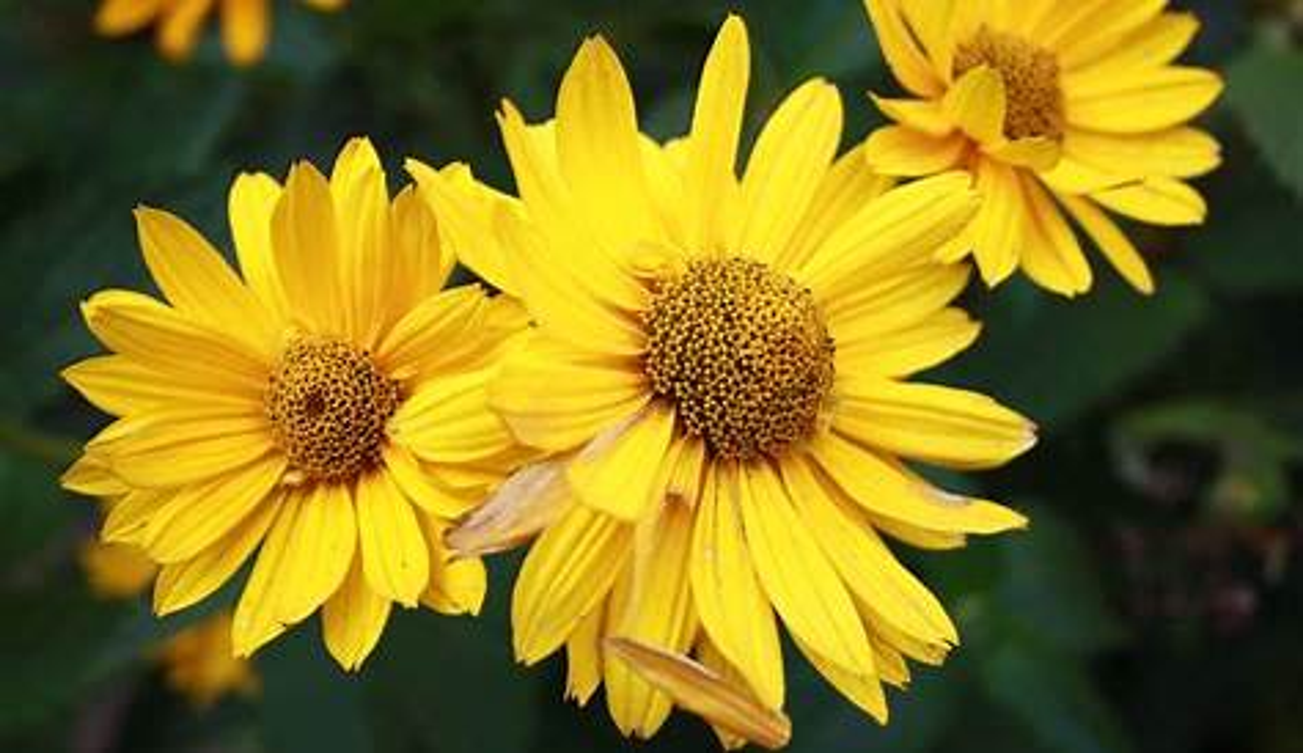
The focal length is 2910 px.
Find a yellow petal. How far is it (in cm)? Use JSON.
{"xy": [735, 592], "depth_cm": 29.6}
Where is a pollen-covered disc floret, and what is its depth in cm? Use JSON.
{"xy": [738, 355], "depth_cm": 30.7}
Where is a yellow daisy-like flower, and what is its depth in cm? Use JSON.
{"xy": [301, 410], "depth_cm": 31.2}
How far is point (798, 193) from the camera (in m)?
0.31
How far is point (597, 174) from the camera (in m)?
0.31
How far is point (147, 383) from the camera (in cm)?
30.8
